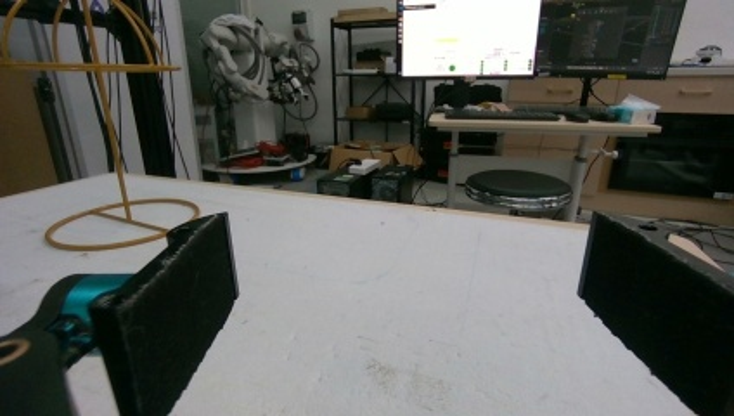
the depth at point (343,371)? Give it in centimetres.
22.7
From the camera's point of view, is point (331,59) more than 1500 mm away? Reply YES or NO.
YES
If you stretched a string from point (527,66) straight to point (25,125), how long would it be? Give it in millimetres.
1879
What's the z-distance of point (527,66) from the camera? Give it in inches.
62.2
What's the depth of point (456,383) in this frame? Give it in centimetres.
21.7
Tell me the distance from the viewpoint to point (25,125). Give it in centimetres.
124.6
